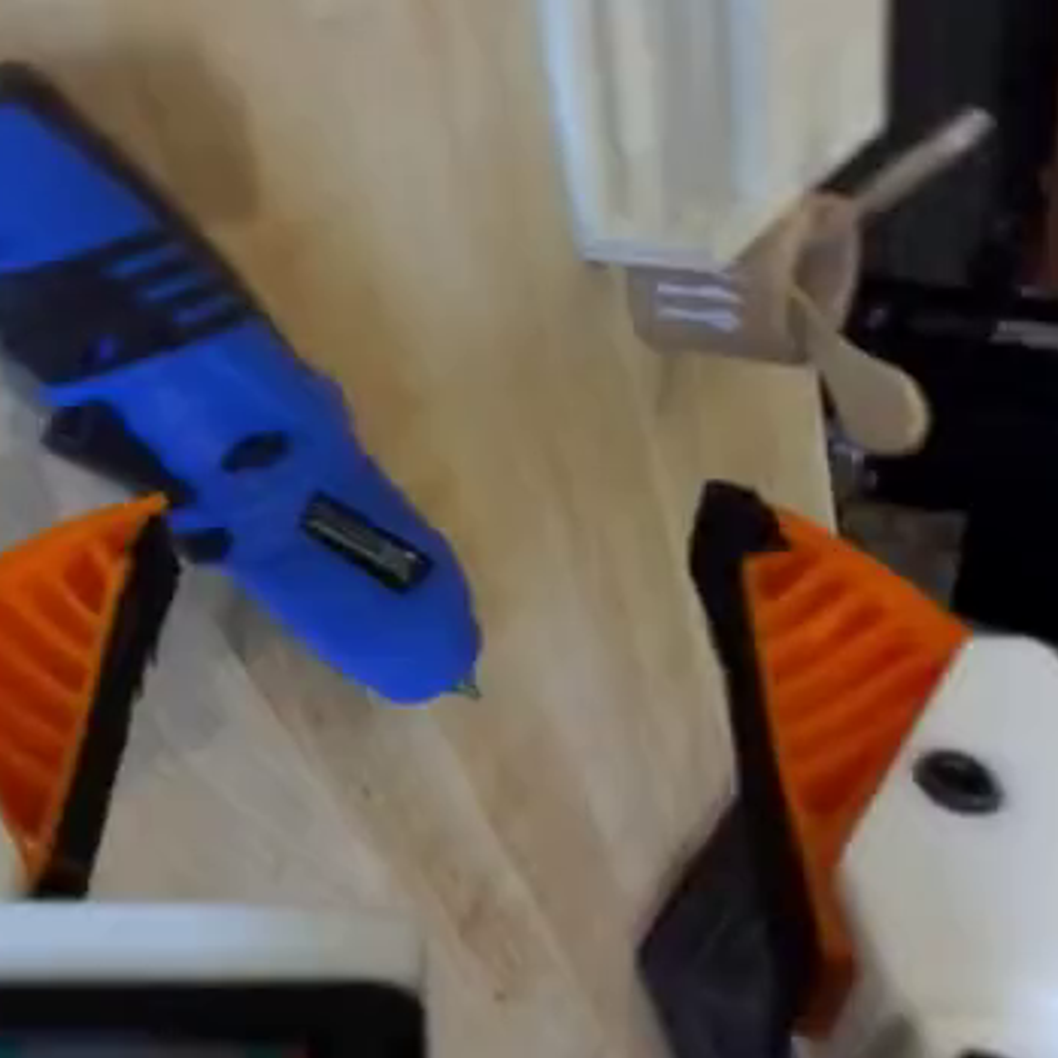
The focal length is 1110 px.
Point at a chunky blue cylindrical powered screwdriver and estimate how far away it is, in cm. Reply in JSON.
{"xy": [165, 428], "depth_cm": 22.5}
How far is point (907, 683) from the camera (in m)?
0.14
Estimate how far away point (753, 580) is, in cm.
15.7
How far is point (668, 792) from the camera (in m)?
0.53
